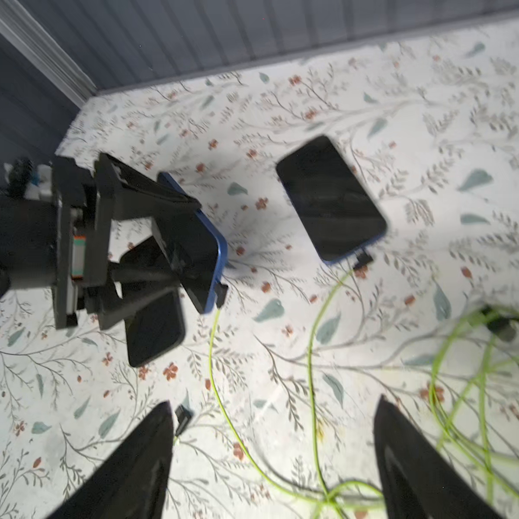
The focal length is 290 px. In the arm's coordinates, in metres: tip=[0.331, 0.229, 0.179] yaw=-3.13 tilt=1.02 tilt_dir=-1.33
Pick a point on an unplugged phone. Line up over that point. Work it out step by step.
Unplugged phone: pixel (344, 222)
Spot straight below the gripper: (349, 429)
Error right in the picture ≈ 0.015 m
Error up in the picture ≈ 0.171 m
Picture right, in the arm's axes = (cos(yaw), sin(yaw)) = (cos(-3.13), sin(-3.13)) = (-1.000, -0.012)
Picture up, in the arm's axes = (-sin(yaw), cos(yaw)) = (0.012, -1.000)
Move = error right × picture right + error up × picture up = 0.015 × (-1.000, -0.012) + 0.171 × (0.012, -1.000) = (-0.013, -0.171) m
New position = tip + move = (0.331, 0.229) + (-0.013, -0.171) = (0.318, 0.058) m
Length of the move = √((-0.013)² + (-0.171)²) = 0.171 m
Lined up before moving (within 0.02 m)? 0.171 ≥ 0.02, so no
